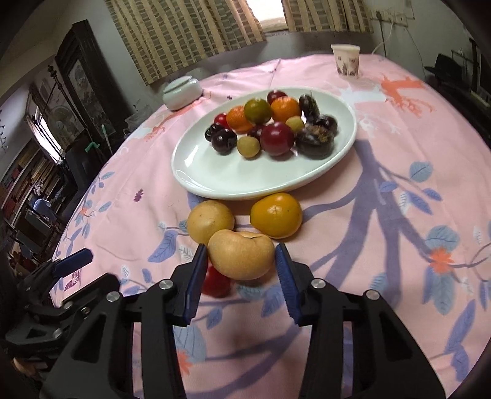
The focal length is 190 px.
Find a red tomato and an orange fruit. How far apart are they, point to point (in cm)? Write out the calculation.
Red tomato: pixel (217, 286), depth ≈ 12.8 cm
Orange fruit: pixel (276, 215), depth ≈ 14.2 cm
Difference in the image plane ≈ 6.8 cm
Depth difference = 14.2 - 12.8 = 1.4 cm
Straight-line distance = sqrt(difference in the image plane^2 + depth difference^2) = sqrt(6.8^2 + 1.4^2) = 6.9 cm
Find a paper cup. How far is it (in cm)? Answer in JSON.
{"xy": [346, 54], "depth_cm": 27.9}
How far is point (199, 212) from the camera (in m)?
0.171
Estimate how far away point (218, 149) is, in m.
0.253
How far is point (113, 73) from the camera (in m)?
1.082
